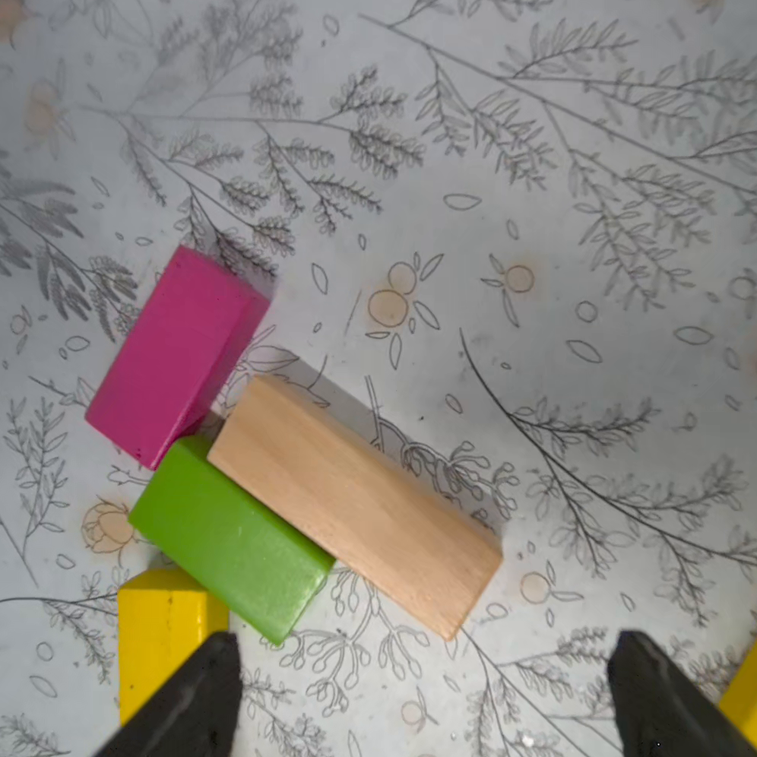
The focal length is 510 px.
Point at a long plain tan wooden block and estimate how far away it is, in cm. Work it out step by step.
Pixel: (355, 504)
Endpoints: (230, 412), (480, 595)
Size in the image = sqrt((480 - 230)^2 + (595 - 412)^2) = 310 px
True size ≈ 9.0 cm
Depth = focal length * true size / size in the image = 510 * 9.0 / 310 = 14.8 cm
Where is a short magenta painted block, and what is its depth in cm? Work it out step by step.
Pixel: (178, 359)
Endpoints: (123, 450), (227, 270)
Size in the image = sqrt((227 - 123)^2 + (450 - 270)^2) = 208 px
True size ≈ 6.2 cm
Depth = focal length * true size / size in the image = 510 * 6.2 / 208 = 15.2 cm
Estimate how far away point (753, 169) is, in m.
0.151
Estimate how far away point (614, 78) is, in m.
0.155
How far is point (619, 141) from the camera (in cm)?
15.5
